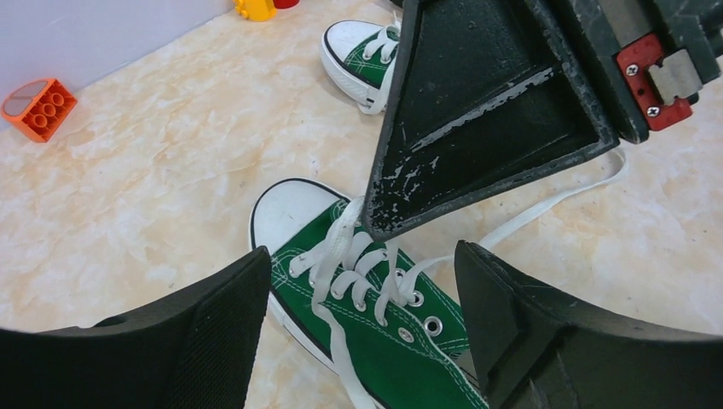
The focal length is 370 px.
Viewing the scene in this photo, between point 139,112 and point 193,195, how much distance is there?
0.148m

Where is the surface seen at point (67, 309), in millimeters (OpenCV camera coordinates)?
(-226, 79, 275)

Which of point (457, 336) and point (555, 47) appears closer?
point (555, 47)

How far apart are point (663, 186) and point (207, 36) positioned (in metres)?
0.515

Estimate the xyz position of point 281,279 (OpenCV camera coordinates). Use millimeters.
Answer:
(-55, 49, 238)

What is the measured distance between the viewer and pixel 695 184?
29.0cm

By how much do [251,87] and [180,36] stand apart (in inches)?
6.41

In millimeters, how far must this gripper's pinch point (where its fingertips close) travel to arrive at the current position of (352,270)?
69

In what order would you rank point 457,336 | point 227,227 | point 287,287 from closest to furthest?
point 457,336, point 287,287, point 227,227

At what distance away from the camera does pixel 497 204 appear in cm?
29.5

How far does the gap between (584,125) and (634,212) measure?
0.242m

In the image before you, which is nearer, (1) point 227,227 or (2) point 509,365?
(2) point 509,365

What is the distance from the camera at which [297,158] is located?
0.340 metres

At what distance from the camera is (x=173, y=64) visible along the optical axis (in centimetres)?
43.7

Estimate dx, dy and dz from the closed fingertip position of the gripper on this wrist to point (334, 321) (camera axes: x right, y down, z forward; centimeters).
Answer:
(-1.9, 4.8, 6.3)

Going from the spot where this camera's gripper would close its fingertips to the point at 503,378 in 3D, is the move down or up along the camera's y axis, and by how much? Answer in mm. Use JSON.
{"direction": "down", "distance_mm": 26}

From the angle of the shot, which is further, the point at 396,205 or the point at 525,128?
the point at 396,205

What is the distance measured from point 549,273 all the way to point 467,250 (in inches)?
6.21

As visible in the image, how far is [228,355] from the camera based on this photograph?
0.315ft

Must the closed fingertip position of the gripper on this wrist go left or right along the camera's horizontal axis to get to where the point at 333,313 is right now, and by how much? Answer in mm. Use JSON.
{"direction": "left", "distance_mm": 20}

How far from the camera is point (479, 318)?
4.61 inches

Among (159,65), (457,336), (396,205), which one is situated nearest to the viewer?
(396,205)

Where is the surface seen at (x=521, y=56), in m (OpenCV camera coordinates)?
(0.041, -0.040, 0.098)

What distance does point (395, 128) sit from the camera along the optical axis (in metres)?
0.119

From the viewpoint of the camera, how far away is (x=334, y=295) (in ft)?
0.697

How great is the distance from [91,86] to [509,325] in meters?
0.520

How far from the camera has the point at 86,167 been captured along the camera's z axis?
35.5 cm
